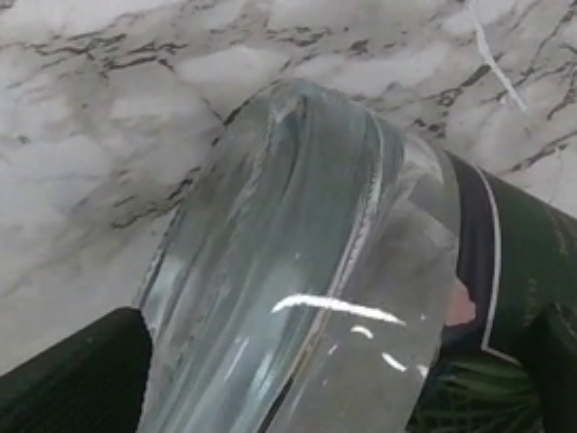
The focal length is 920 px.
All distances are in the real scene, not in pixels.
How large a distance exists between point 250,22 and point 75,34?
0.040 meters

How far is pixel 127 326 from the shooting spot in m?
0.138

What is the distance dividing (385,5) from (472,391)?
0.383 feet

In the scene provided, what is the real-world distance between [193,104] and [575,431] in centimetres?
12.8

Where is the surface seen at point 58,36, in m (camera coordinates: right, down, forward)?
(-0.051, -0.040, 0.210)

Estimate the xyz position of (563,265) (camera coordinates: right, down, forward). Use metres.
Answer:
(0.046, 0.008, 0.150)

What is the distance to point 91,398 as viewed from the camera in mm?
122

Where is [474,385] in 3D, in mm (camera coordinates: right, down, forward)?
(29, 26, 138)

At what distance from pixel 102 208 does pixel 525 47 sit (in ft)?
0.371

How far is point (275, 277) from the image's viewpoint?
13.8 cm

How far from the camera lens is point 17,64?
21.0 centimetres

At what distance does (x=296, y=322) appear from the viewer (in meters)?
0.134

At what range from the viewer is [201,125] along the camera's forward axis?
0.219 m

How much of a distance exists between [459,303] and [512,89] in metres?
0.112

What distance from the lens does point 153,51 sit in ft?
0.705

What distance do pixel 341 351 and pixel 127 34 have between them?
4.32 inches

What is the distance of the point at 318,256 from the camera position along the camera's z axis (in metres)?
0.137

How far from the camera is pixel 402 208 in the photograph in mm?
142
